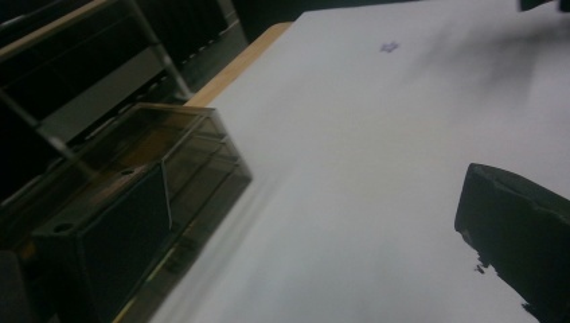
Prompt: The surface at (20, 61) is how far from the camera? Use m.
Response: 1.282

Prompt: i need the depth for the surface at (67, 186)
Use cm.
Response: 30.1

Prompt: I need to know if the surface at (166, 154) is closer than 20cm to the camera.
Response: nope

